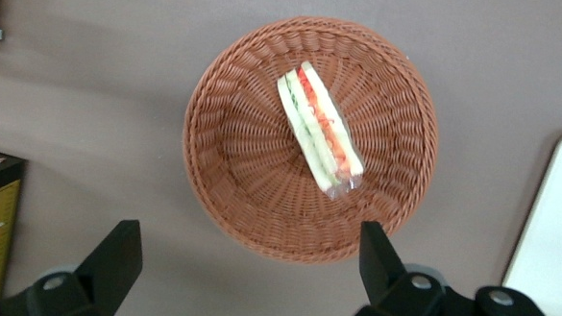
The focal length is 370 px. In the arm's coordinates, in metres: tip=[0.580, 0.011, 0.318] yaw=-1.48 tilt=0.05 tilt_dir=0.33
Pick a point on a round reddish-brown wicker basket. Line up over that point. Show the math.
Round reddish-brown wicker basket: at (254, 183)
Spot straight below the gripper: (273, 120)
Error right in the picture ≈ -0.026 m
Error up in the picture ≈ -0.084 m
Picture right, in the arm's axes = (cos(yaw), sin(yaw)) = (cos(-1.48), sin(-1.48)) = (0.091, -0.996)
Picture up, in the arm's axes = (-sin(yaw), cos(yaw)) = (0.996, 0.091)
Move = error right × picture right + error up × picture up = -0.026 × (0.091, -0.996) + (-0.084) × (0.996, 0.091) = (-0.086, 0.018) m
Target = tip + move = (0.580, 0.011) + (-0.086, 0.018) = (0.494, 0.029) m
Length of the move = √((-0.086)² + 0.018²) = 0.088 m
Lined up already (within 0.02 m)? 0.088 ≥ 0.02, so no
